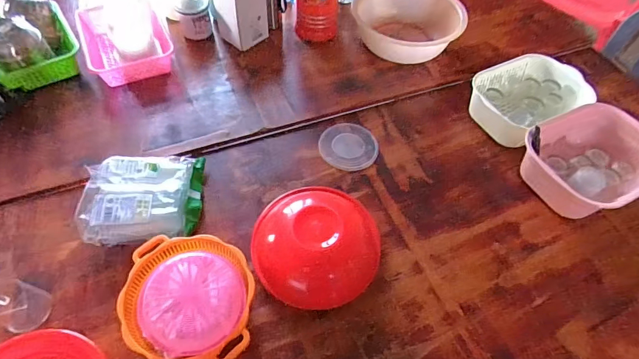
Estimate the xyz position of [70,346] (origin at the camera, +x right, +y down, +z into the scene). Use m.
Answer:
(-0.425, 0.285, 0.661)

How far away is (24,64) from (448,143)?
1068mm

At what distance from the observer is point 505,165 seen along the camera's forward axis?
908 millimetres

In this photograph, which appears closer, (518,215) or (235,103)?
(518,215)

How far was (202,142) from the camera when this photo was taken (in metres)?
0.933

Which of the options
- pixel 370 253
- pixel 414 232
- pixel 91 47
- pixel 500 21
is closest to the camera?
pixel 370 253

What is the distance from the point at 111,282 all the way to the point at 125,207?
0.143 metres

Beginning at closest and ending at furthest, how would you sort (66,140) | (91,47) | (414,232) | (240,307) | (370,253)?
(240,307)
(370,253)
(414,232)
(66,140)
(91,47)

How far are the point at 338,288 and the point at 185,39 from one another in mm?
883

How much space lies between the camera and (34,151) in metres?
0.893

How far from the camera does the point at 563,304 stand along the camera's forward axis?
72.4 centimetres

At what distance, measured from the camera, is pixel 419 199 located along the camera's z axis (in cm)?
86.6

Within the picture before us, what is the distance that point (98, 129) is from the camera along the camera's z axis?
945 mm

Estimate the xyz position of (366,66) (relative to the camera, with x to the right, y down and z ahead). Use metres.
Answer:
(0.134, -0.321, 1.101)

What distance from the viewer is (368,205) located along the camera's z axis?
863mm

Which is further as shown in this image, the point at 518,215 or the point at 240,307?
the point at 518,215

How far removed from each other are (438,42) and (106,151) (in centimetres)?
92.0

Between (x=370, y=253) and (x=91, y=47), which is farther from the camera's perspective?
(x=91, y=47)

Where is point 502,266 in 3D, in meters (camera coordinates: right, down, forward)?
(0.367, 0.174, 0.778)

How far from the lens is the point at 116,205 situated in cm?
76.0

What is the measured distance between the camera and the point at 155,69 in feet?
3.419

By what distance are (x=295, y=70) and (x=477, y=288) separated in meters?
0.754

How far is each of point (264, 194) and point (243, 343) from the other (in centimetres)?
33.5
